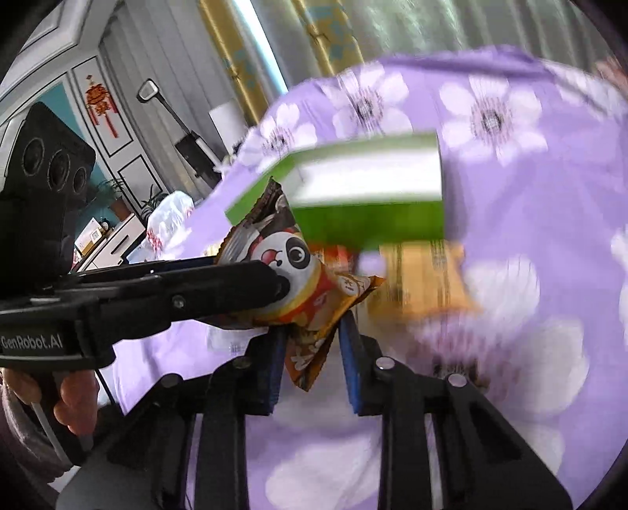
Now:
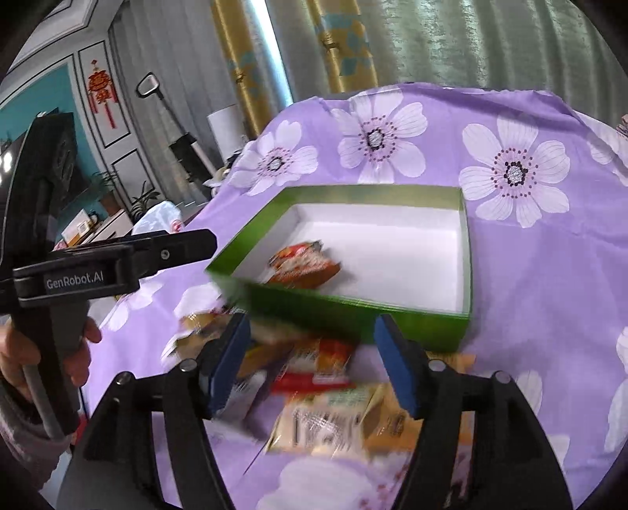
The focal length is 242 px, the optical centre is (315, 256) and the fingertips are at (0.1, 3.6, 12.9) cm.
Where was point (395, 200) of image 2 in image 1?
[382, 148]
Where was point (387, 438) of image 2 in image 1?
[391, 307]
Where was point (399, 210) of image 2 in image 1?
[385, 157]
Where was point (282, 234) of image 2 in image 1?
[288, 190]
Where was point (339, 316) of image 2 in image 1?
[341, 222]
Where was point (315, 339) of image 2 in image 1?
[321, 248]
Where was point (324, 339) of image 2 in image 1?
[327, 247]
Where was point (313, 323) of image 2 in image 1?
[319, 236]
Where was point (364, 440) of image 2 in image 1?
[370, 315]
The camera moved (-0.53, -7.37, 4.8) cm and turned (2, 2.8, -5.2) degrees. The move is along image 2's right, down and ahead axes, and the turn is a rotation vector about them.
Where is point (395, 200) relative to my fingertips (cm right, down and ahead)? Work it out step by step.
In image 1: (382, 148)
Lens distortion: too large to triangulate
Depth by eye ≈ 31.3 cm
Right of the camera ≈ 11.1 cm
Down from the camera ≈ -7.7 cm
From the fingertips = (right, down, depth) − fingertips = (11.1, -7.7, 31.3) − (0.1, 3.6, 12.9) = (11.0, -11.3, 18.4) cm
Between the fingers? no
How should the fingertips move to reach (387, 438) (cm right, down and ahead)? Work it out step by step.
In image 1: (391, 307)
Lens distortion: too large to triangulate
Depth by eye ≈ 12.1 cm
Right of the camera ≈ 4.8 cm
Down from the camera ≈ 12.1 cm
From the fingertips = (right, down, depth) − fingertips = (4.8, 12.1, 12.1) − (0.1, 3.6, 12.9) = (4.7, 8.5, -0.8) cm
Between the fingers? no
